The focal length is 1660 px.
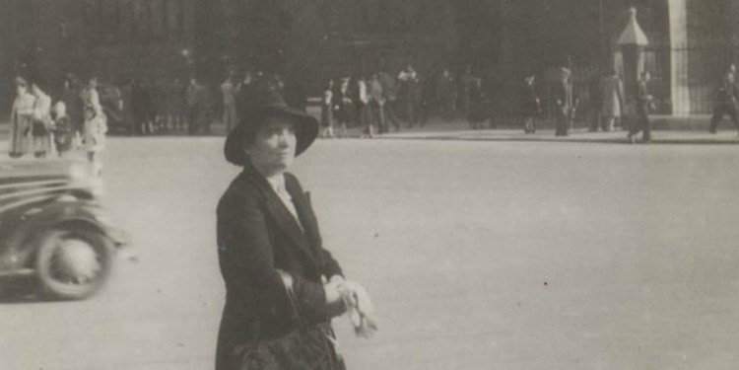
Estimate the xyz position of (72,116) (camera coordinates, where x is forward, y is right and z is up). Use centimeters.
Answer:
(3816, -682, 156)

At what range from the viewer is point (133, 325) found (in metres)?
10.5

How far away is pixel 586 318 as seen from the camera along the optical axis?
33.5 ft

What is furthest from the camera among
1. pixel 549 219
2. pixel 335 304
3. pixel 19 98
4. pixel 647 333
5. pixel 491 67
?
pixel 491 67

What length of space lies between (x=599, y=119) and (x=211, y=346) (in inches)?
1179

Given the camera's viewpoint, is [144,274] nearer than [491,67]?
Yes

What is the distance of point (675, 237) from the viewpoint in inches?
580

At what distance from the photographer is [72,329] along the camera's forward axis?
10.4 metres

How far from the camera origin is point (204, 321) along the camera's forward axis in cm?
1050

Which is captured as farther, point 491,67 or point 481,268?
point 491,67

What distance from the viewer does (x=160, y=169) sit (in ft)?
91.7

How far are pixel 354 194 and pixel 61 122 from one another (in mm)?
14407

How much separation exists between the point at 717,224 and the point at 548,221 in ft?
5.57

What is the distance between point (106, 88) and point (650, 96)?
17.9 m

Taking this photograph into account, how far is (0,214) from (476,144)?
23723mm

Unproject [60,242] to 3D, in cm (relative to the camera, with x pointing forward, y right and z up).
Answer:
(1163, -216, -40)

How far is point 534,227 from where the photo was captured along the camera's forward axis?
52.2 ft

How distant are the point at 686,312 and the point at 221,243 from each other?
5888 mm

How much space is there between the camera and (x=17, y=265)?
1146 centimetres

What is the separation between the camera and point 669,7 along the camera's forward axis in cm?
4047

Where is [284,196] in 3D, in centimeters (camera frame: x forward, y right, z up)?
(511, -26, -4)

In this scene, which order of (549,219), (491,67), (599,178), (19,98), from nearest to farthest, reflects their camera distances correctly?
(549,219)
(599,178)
(19,98)
(491,67)

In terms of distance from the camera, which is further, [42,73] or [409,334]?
[42,73]
